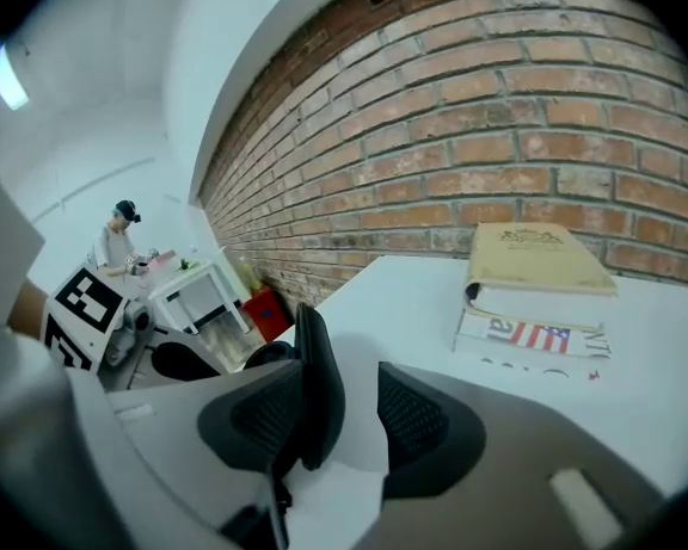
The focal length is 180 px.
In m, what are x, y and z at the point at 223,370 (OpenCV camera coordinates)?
(-0.133, 0.106, 0.165)

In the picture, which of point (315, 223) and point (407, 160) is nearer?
point (407, 160)

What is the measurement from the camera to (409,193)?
1.194 ft

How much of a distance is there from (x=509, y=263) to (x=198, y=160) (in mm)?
1470

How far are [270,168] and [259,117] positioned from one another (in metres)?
0.215

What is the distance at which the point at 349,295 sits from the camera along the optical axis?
1.141 ft

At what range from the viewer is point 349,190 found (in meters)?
0.458

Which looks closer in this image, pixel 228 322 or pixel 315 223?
pixel 315 223

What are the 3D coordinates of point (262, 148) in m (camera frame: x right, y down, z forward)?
(-0.329, -0.511, 0.604)

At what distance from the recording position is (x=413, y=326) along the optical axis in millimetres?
231

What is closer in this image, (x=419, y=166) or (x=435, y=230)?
(x=419, y=166)

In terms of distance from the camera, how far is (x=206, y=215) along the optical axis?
1752 mm

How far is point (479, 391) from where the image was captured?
5.01 inches

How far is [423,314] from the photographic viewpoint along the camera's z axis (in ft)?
0.806

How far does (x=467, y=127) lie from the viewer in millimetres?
228

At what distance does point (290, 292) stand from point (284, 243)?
1.107ft

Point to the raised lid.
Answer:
(315, 383)

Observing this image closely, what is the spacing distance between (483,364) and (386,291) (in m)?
0.197
